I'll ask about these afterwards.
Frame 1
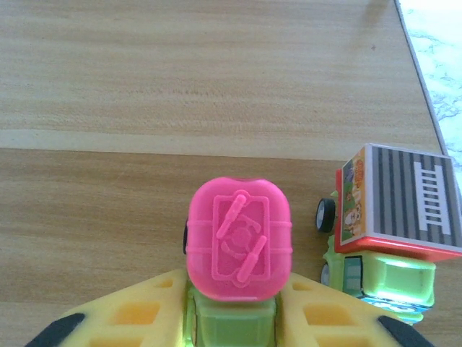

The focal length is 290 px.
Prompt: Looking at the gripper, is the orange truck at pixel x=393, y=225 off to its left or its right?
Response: right

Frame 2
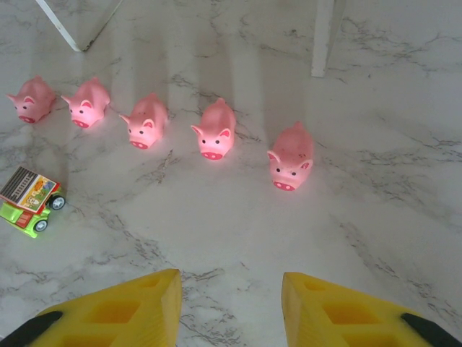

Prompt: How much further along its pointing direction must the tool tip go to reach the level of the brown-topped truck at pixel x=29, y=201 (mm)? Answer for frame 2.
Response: 123

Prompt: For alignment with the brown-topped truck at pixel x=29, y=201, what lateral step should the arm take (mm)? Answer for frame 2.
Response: left 162

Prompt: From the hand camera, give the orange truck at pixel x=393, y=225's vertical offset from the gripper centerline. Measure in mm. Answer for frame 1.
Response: up 28

